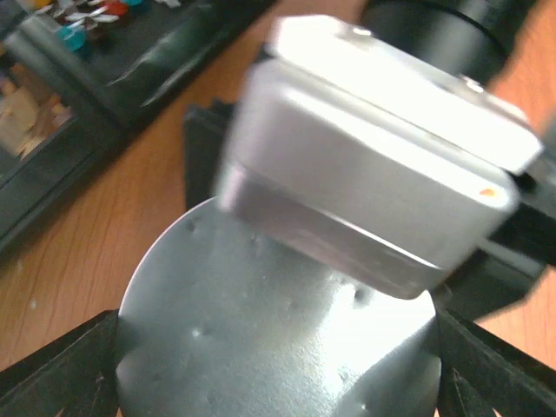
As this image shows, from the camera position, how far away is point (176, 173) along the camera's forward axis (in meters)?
0.203

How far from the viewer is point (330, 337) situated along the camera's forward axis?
84mm

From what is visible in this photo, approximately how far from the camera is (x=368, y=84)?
0.163 ft

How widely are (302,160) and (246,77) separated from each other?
0.608ft

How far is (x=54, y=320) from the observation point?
18.7cm

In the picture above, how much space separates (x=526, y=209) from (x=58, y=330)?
8.55 inches

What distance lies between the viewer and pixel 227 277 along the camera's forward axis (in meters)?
0.088

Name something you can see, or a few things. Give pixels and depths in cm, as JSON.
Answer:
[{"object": "grey box-shaped housing", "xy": [373, 166], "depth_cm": 4.6}, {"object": "round silver tin", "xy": [261, 340], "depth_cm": 8.4}]

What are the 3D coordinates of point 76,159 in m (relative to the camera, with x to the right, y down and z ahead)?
(-0.103, -0.026, 0.175)

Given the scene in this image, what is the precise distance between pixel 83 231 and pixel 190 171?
114 mm

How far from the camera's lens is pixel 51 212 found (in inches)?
7.50

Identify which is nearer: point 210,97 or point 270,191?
point 270,191

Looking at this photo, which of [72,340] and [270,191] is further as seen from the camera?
[72,340]

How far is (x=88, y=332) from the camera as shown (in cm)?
7.7

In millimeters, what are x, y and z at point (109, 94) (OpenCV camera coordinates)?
(-82, -57, 166)

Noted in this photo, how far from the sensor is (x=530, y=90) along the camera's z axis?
20.4 cm

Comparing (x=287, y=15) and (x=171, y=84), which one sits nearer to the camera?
(x=171, y=84)

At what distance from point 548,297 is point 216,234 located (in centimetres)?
18.5
